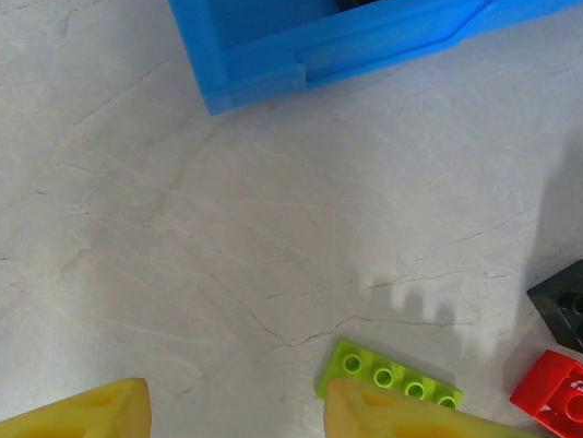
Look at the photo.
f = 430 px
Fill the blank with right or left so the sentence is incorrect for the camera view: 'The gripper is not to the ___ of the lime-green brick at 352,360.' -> left
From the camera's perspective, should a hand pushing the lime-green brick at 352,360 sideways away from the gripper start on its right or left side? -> left
